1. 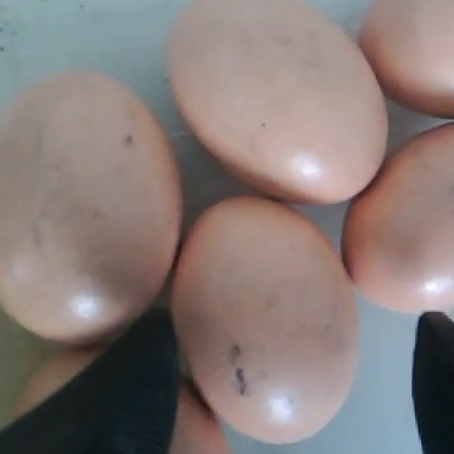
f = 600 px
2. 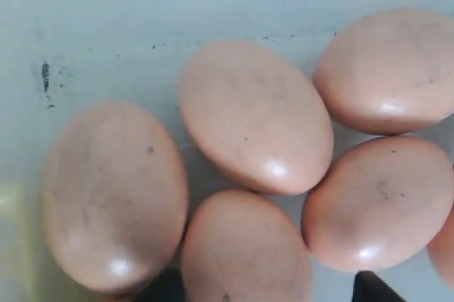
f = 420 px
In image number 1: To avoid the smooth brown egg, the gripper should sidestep right.
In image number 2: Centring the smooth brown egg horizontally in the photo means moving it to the right.
